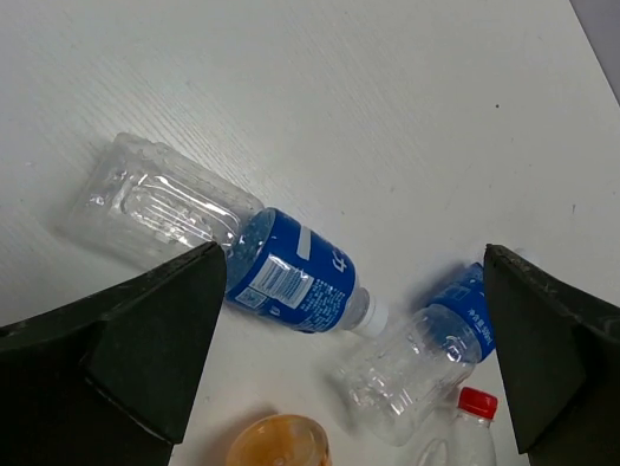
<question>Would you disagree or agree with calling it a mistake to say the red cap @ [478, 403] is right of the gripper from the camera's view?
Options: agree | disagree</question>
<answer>disagree</answer>
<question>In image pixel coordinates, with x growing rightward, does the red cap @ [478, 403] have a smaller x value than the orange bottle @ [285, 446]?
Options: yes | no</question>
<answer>no</answer>
